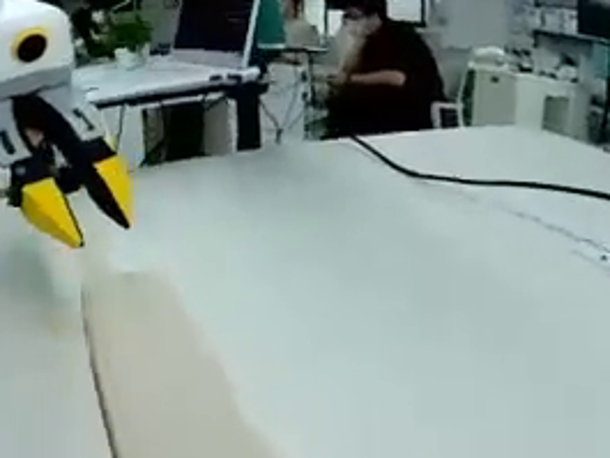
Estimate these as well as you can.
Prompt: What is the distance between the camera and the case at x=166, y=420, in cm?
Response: 21.3

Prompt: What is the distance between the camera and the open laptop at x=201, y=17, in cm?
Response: 76.3

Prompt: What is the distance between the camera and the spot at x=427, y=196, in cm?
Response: 55.0

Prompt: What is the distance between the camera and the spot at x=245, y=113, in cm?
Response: 83.7

